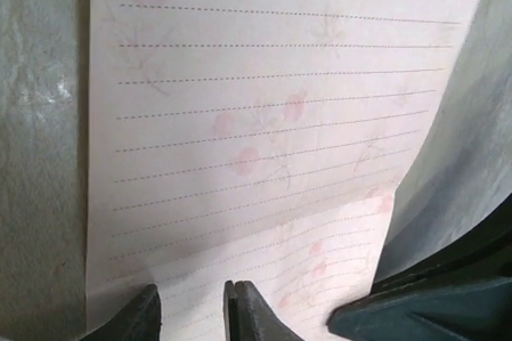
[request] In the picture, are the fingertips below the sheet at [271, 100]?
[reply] yes
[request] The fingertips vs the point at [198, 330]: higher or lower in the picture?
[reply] higher
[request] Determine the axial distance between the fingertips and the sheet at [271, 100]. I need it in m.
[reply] 0.043
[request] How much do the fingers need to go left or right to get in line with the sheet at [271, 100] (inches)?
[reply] right by 0.9
